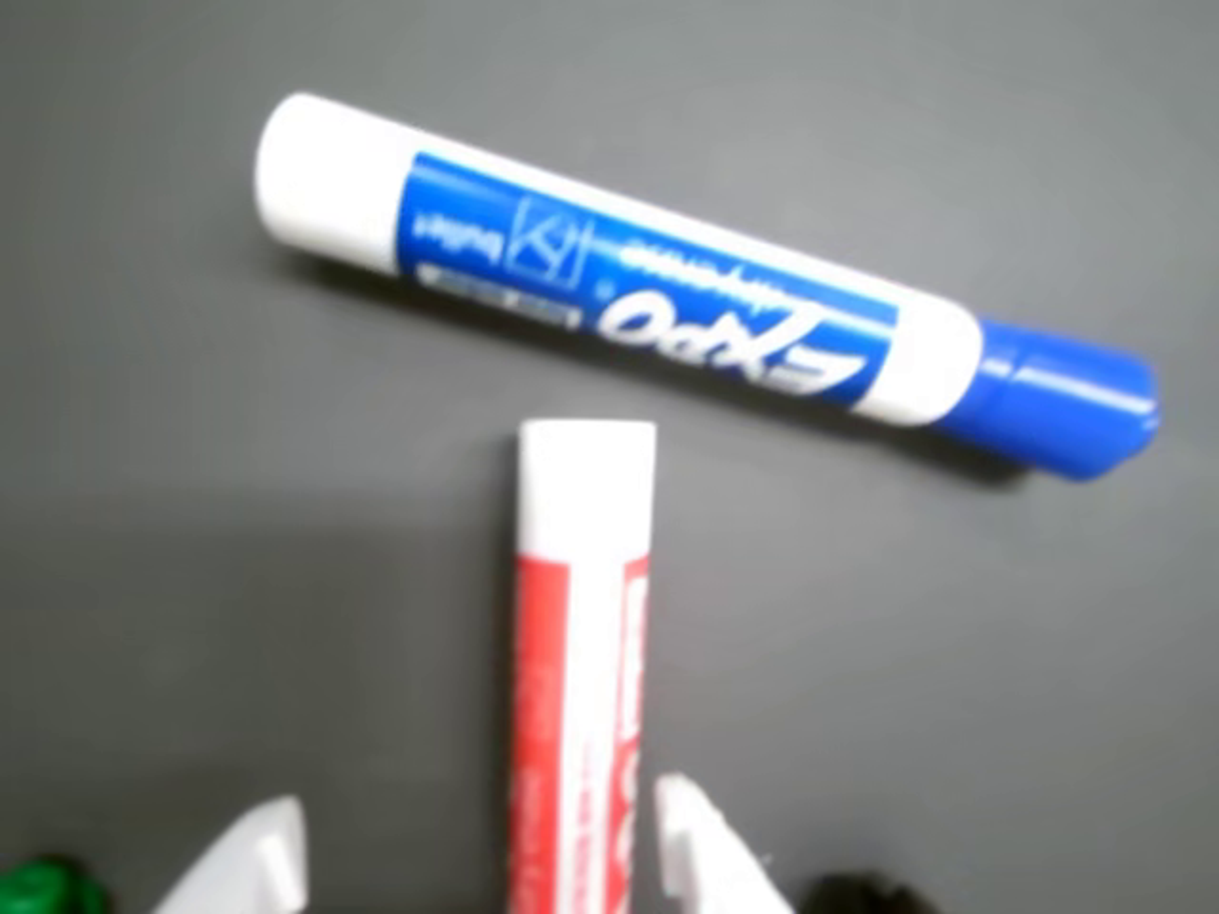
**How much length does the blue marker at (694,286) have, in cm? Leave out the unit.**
12.3

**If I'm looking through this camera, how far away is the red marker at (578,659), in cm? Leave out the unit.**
8.4

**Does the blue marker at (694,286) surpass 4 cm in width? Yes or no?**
No.

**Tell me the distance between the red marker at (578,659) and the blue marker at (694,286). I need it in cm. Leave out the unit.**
5.0

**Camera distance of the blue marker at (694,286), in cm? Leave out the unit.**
8.6

